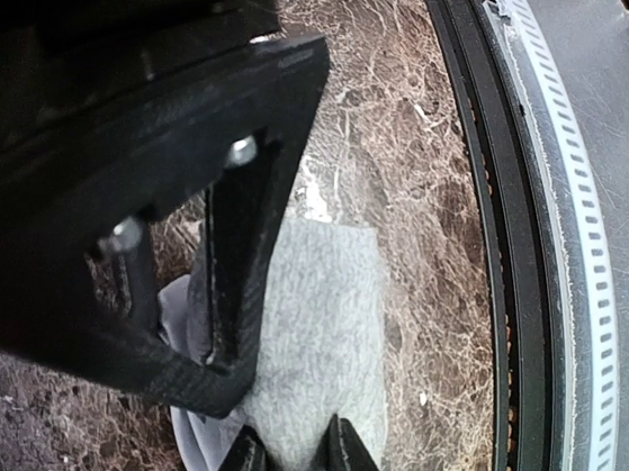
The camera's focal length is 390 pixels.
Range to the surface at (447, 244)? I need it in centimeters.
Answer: 16.6cm.
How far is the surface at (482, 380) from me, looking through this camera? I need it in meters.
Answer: 0.157m.
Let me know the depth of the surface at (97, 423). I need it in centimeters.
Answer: 10.3cm.
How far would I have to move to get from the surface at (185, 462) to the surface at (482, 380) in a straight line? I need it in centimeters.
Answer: 12.9cm.
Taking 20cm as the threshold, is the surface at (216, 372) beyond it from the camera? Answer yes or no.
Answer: No.
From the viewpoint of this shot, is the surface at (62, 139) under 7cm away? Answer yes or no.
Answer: Yes.
